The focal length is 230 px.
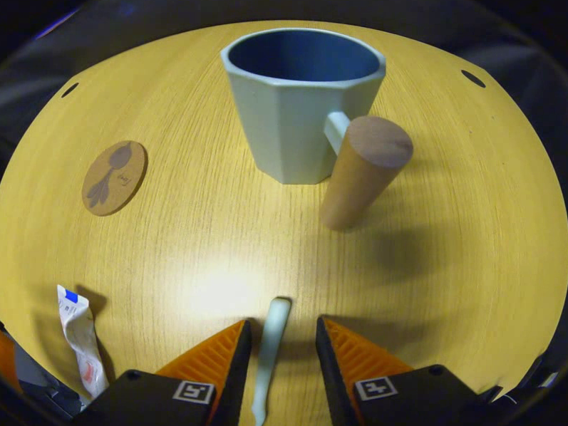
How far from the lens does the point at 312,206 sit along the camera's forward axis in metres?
0.152

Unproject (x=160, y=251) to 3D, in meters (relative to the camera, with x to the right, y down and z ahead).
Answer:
(-0.089, 0.030, 0.145)

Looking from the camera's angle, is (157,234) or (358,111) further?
(157,234)

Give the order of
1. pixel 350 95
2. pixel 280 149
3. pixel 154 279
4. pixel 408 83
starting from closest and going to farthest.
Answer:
pixel 350 95 → pixel 280 149 → pixel 154 279 → pixel 408 83

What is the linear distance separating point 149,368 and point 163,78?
0.348 m

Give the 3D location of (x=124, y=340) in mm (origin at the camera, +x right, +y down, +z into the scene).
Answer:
(-129, 113, 121)

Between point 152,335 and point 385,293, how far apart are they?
170 millimetres

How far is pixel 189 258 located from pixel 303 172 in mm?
99

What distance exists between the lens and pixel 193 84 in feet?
0.659

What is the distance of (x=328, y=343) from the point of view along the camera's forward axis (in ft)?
0.321

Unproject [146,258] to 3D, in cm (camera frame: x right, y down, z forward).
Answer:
(-10.1, 3.7, 14.3)

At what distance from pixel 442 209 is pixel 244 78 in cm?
16.8

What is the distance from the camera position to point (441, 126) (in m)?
0.177

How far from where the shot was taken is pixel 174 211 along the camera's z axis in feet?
0.504

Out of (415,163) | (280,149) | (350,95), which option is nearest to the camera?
(350,95)

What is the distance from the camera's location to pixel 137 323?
0.416 feet

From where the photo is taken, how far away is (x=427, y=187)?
0.155 metres

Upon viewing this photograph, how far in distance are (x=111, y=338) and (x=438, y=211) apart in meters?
0.291

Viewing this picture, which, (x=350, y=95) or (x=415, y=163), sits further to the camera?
(x=415, y=163)

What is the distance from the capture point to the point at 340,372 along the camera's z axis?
0.072 m

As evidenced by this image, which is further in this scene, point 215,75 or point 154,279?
point 215,75

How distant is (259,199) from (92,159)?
0.197 m

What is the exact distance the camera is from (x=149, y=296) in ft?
0.440
